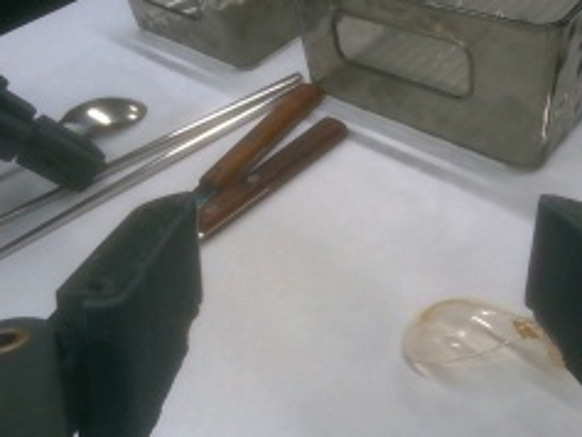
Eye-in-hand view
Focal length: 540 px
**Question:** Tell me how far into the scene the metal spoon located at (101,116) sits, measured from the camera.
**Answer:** Its depth is about 34.7 centimeters.

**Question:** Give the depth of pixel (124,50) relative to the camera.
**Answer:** Pixel (124,50) sits about 42.5 centimeters away.

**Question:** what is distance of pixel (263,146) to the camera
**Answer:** About 29.1 centimeters.

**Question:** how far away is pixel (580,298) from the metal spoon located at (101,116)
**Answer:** Looks like 32.1 centimeters.

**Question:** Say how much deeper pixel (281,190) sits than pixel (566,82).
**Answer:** It's 5.0 centimeters deeper.

